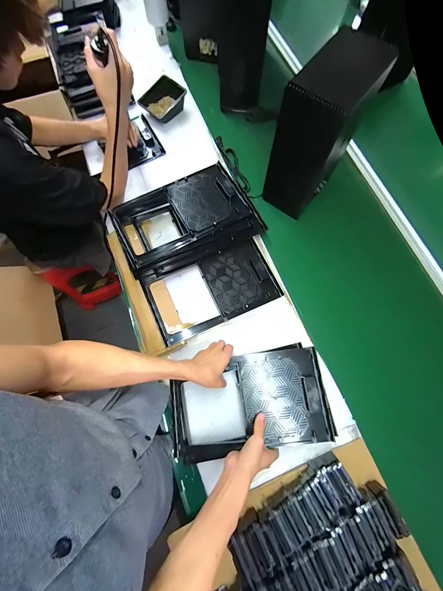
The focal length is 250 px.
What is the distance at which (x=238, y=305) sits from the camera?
26.24 inches

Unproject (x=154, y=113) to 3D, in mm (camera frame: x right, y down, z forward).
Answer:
(-240, -651, 879)

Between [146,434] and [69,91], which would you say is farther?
[69,91]

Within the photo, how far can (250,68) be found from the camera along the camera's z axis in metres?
0.804

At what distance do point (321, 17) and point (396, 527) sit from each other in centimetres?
199.4

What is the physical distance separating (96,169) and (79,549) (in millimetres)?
988

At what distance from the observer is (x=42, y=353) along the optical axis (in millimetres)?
335

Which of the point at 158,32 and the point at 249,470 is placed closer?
the point at 249,470

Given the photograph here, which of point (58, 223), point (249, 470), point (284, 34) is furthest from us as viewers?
point (284, 34)

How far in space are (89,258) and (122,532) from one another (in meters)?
0.942

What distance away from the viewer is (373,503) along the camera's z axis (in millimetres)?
496

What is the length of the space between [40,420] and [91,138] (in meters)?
0.936

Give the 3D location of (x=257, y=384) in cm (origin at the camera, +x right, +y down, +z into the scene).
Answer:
(8.2, 20.4, 56.3)

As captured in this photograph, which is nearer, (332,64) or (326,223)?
(332,64)

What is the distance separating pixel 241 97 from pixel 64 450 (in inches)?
42.75

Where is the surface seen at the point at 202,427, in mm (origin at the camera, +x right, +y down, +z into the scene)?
(-49, 348, 645)

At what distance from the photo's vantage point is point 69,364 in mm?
362

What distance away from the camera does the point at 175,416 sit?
1.846 ft

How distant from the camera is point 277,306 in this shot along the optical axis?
680 mm

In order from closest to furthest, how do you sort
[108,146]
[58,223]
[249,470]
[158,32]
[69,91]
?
[249,470] < [108,146] < [58,223] < [69,91] < [158,32]

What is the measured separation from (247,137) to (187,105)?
0.238 m

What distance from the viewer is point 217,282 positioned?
0.686 metres

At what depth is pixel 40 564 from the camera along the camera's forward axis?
16.8cm
